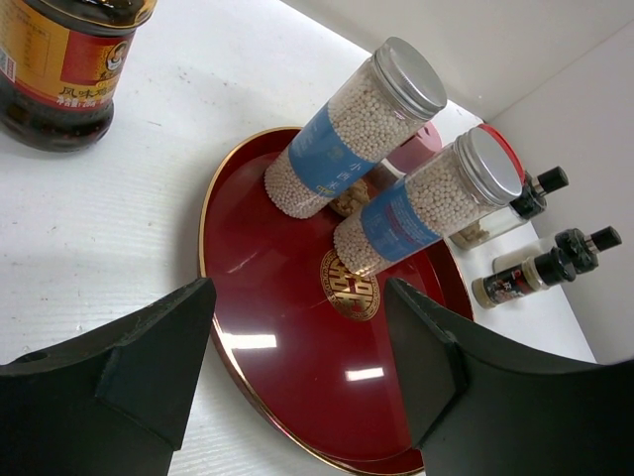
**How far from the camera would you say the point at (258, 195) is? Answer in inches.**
12.7 inches.

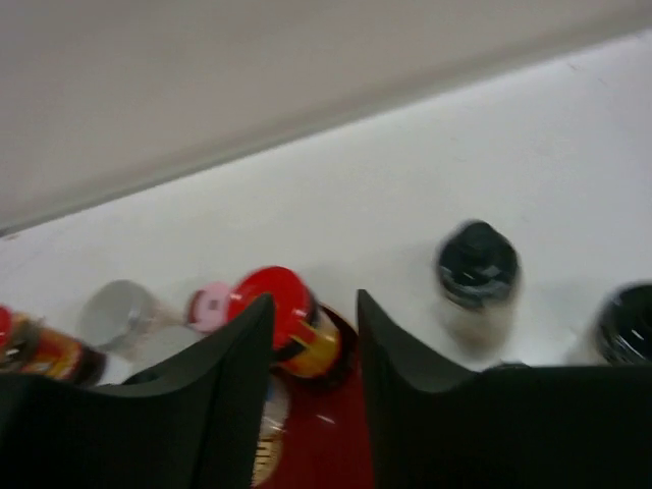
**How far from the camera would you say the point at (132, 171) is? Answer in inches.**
26.9 inches.

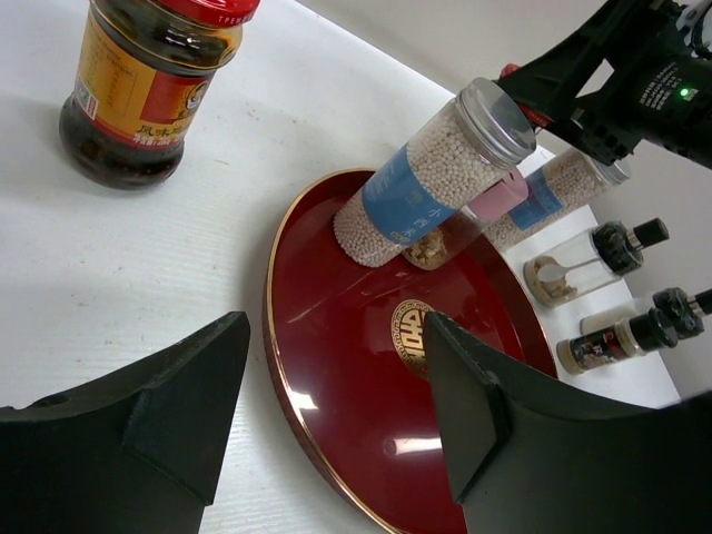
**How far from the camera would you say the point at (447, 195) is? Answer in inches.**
11.0 inches.

